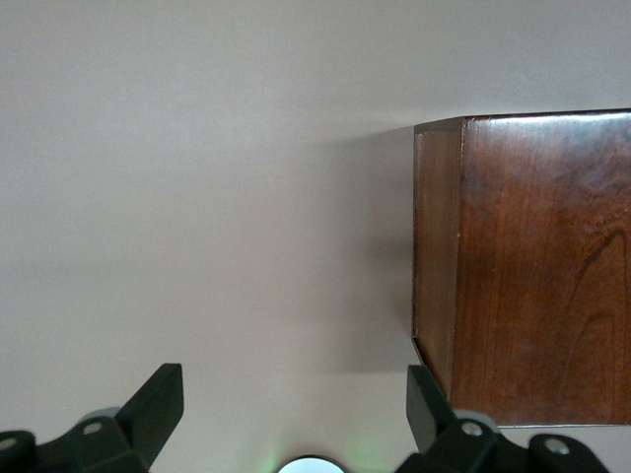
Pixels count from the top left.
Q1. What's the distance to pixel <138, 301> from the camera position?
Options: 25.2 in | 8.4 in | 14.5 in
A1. 25.2 in

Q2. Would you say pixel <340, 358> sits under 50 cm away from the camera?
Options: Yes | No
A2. No

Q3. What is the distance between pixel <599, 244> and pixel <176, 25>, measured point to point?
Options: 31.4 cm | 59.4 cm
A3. 59.4 cm

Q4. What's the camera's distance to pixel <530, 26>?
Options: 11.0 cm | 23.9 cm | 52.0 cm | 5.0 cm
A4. 52.0 cm

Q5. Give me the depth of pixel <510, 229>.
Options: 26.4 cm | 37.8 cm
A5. 37.8 cm

